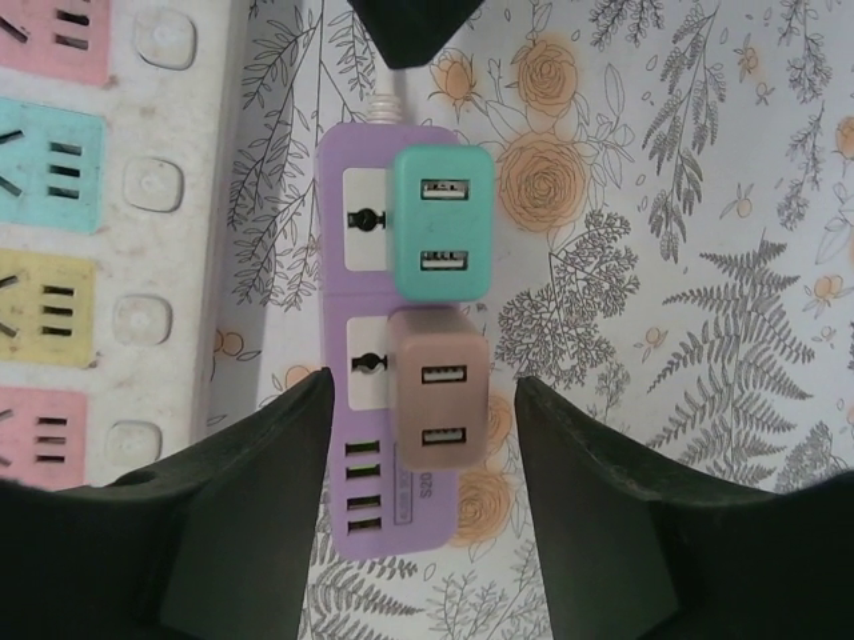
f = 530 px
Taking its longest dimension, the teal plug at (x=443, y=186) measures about 4 cm.
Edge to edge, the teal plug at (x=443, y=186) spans 3 cm.
